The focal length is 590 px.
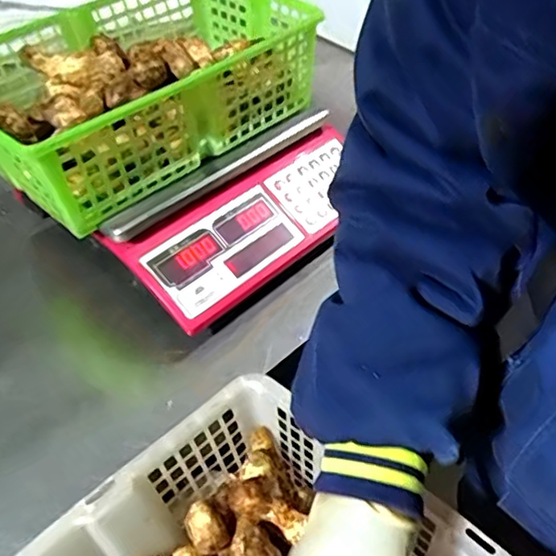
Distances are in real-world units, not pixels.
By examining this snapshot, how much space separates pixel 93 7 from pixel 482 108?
0.543m

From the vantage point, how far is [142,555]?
1.596 feet

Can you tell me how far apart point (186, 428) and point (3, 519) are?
0.157 m

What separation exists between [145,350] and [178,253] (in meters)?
0.101

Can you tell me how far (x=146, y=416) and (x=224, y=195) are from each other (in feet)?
0.776

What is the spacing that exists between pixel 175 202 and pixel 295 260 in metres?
0.136

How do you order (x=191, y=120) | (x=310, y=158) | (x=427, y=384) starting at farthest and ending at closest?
(x=310, y=158) > (x=191, y=120) > (x=427, y=384)

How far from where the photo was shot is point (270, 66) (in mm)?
617

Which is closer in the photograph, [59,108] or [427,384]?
[427,384]

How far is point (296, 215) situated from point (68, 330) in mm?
262

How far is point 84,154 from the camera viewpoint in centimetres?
52.2

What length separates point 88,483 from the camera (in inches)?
19.79

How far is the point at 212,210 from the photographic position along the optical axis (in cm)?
62.2

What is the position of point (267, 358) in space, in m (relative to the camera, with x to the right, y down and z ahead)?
(-0.009, 0.081, 0.587)

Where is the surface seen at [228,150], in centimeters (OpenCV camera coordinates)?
(-4.9, -13.1, 63.8)

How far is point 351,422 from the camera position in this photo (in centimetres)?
32.0

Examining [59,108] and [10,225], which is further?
[10,225]

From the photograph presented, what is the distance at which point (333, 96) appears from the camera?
1.006 metres

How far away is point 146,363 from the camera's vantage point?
1.915 ft

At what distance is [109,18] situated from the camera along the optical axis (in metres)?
0.686

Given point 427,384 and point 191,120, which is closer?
point 427,384

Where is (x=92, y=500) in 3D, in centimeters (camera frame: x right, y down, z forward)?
(-13.7, 16.8, 45.1)

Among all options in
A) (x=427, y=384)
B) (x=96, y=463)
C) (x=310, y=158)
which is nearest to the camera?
(x=427, y=384)
